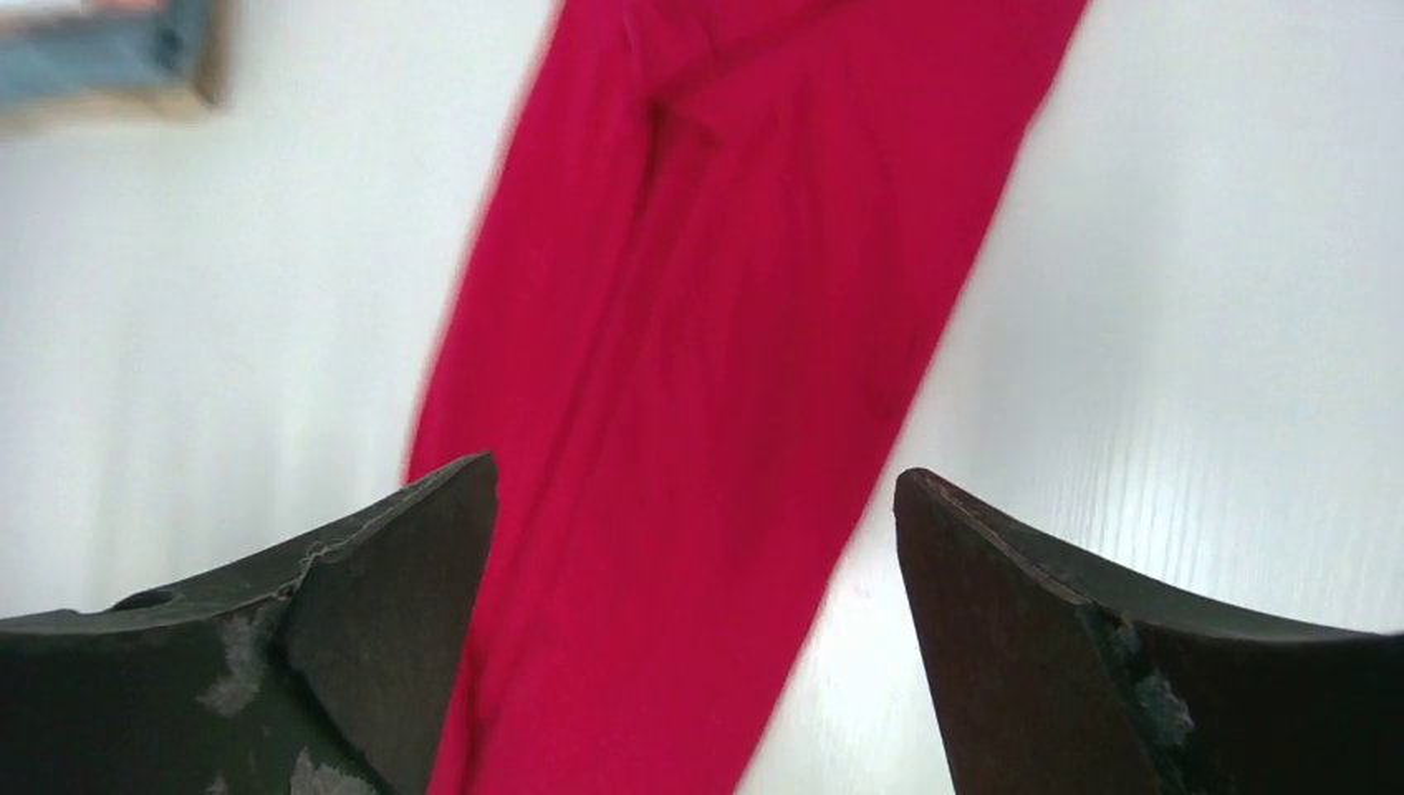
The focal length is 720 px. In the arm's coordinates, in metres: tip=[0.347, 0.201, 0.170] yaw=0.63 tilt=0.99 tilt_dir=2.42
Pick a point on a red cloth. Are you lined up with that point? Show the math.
Red cloth: at (729, 330)
Where the gripper would land if it went straight down: (815, 466)
Offset right in the image: about -0.036 m
Offset up in the image: about 0.059 m
Image right, in the arm's axes = (cos(yaw), sin(yaw)) = (cos(0.63), sin(0.63)) = (0.808, 0.589)
Image up, in the arm's axes = (-sin(yaw), cos(yaw)) = (-0.589, 0.808)
Move = offset right * image right + offset up * image up = -0.036 * (0.808, 0.589) + 0.059 * (-0.589, 0.808) = (-0.064, 0.026) m
New position = tip + move = (0.347, 0.201) + (-0.064, 0.026) = (0.283, 0.227) m
Distance to move = sqrt((-0.064)^2 + 0.026^2) = 0.069 m
Lined up (within 0.02 m)? 0.069 >= 0.02, so no
